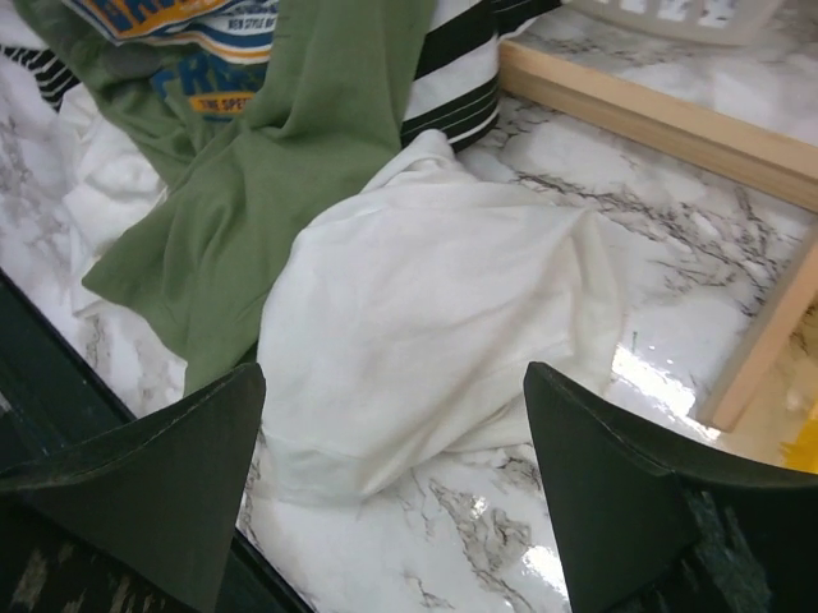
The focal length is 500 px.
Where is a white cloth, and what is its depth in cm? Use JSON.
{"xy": [416, 299], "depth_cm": 26.8}
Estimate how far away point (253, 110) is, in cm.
30.4
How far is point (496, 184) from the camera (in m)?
0.290
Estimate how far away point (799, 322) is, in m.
0.269
